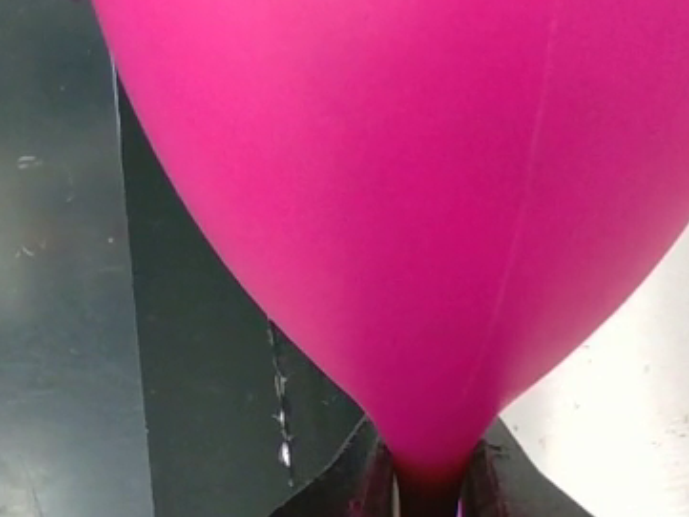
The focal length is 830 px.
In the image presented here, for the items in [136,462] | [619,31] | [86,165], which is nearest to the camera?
[619,31]

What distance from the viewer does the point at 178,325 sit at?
0.412 meters

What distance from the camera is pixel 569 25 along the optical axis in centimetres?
7.6

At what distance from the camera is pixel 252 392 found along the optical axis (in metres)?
0.396

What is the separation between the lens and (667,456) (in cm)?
34.8

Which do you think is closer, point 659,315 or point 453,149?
point 453,149

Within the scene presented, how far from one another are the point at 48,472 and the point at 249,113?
368mm

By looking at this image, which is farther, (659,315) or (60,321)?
(60,321)

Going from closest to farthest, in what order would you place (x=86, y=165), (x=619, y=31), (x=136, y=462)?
1. (x=619, y=31)
2. (x=136, y=462)
3. (x=86, y=165)

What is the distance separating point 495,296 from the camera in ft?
0.299

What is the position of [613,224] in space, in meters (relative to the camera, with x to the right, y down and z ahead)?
(0.030, -0.004, 0.089)

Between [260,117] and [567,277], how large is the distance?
37mm

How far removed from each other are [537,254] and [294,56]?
32 mm

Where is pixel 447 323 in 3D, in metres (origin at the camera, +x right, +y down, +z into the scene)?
(0.012, 0.008, 0.094)

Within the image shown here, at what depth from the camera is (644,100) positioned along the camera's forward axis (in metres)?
0.082

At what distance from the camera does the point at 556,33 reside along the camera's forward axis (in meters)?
0.076

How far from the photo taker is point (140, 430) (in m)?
0.404

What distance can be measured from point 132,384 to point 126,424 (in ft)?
0.064

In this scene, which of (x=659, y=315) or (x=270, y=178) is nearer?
(x=270, y=178)

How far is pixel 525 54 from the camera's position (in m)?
0.077

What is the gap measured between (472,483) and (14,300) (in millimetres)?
376

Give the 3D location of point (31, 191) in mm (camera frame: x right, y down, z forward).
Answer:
(-159, -33, 447)
